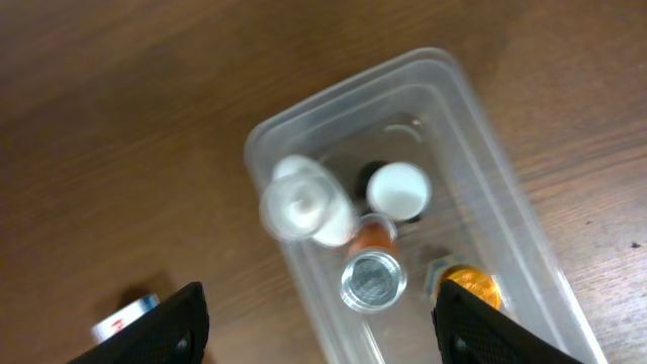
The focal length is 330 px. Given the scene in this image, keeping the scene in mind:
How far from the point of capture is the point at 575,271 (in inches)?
10.19

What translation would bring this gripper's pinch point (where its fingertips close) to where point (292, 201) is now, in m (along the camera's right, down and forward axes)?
(-0.014, -0.025, 0.062)

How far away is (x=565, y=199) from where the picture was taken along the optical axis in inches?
10.30

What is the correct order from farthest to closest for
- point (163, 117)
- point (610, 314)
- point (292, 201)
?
point (163, 117)
point (610, 314)
point (292, 201)

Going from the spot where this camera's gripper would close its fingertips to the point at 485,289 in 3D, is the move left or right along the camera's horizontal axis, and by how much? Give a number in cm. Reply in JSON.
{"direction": "right", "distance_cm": 10.8}

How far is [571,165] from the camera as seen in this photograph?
262 millimetres

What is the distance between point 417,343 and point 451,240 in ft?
0.30

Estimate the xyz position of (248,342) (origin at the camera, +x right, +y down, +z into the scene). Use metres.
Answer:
(-0.069, 0.145, 0.296)

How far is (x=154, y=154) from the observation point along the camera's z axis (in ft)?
1.04

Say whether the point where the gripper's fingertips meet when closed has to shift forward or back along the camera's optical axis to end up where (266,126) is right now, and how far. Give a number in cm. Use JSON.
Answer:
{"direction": "forward", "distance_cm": 9.9}

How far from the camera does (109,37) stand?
1.078 feet

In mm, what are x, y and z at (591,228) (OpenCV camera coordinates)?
(213, 36, 258)

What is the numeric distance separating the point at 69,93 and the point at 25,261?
0.18m

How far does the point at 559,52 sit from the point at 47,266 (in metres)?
0.52

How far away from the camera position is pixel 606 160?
0.26 meters

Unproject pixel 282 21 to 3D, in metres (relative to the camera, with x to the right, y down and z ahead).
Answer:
(-0.039, -0.149, 0.302)

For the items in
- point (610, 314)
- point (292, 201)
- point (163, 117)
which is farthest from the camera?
point (163, 117)

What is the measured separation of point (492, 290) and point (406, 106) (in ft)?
0.52

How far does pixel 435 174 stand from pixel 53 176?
0.38 meters

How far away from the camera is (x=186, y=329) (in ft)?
0.27

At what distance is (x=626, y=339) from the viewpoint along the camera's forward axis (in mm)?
252

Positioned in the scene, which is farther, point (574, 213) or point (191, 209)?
point (191, 209)

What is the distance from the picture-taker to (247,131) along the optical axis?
0.30 m

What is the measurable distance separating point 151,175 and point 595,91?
0.40 meters

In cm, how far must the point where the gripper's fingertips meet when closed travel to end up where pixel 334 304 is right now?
20.4

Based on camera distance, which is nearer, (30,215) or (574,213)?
(574,213)
